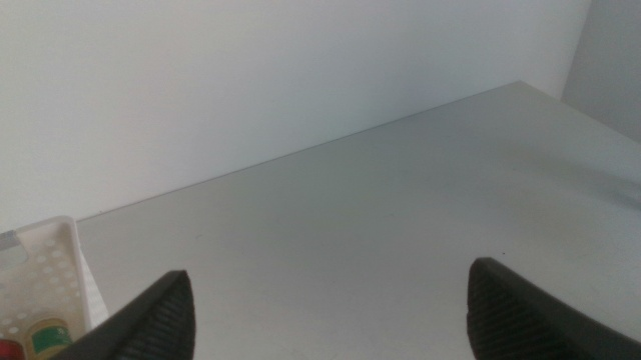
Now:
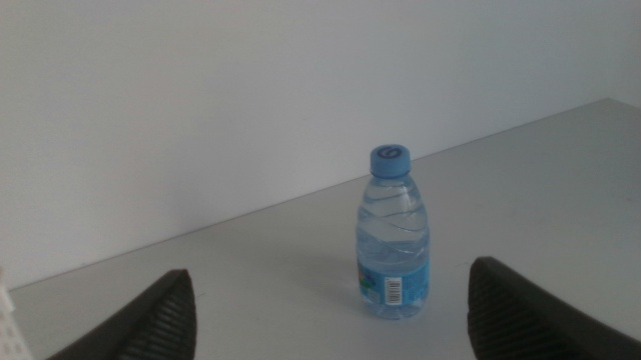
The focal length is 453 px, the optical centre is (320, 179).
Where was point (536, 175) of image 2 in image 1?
[456, 141]
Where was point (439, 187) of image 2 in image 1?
[381, 151]
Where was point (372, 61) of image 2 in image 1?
[328, 51]
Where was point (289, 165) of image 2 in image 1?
[262, 134]
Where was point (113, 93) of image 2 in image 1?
[121, 82]
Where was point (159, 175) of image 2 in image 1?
[157, 144]
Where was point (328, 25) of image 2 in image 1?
[292, 24]
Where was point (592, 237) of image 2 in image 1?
[487, 192]
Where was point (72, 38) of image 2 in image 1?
[89, 41]
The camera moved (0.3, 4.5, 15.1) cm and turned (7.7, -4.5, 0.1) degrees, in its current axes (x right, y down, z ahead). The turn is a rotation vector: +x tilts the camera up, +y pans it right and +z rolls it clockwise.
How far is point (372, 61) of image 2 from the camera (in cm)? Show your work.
In image 1: (328, 51)
Lens distortion: small
Corrected for the turn = (328, 51) rotated by (-7.7, 4.5, -0.1) degrees = (363, 114)
Parallax in y = 114 - 61 = 53 px
Pixels from centre = 114 - 179 = -65 px
Depth = (focal length * move down - pixels from centre * move ahead) / parallax = (453 * 4.5 - (-65) * 15.1) / 53 = (2038.5 - (-981.5)) / 53 = 3020 / 53 = 57.0 cm
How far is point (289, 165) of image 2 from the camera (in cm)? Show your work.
In image 1: (262, 134)
Lens distortion: small
Corrected for the turn = (262, 134) rotated by (-7.7, 4.5, -0.1) degrees = (298, 195)
Parallax in y = 195 - 165 = 30 px
Pixels from centre = 195 - 179 = 16 px
Depth = (focal length * move down - pixels from centre * move ahead) / parallax = (453 * 4.5 - 16 * 15.1) / 30 = (2038.5 - 241.6) / 30 = 1796.9 / 30 = 59.9 cm
